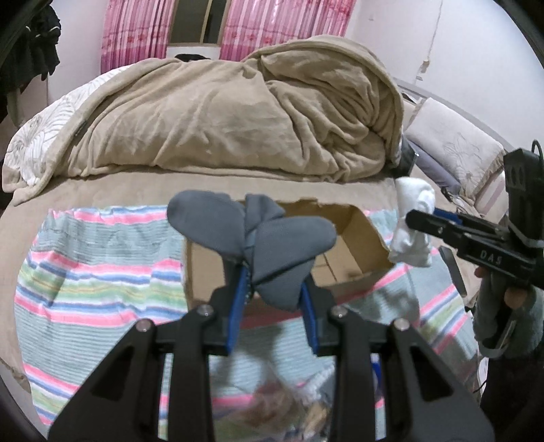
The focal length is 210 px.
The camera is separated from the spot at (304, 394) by one hundred forty-three millimetres.
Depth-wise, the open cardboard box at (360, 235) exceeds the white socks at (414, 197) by one hundred thirty-seven millimetres.
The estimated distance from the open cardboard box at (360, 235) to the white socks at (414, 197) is one hundred forty-five millimetres.
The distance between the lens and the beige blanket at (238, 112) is three hundred ninety-nine millimetres.
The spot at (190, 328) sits sixty-four millimetres from the camera.
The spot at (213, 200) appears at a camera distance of one hundred seven millimetres.
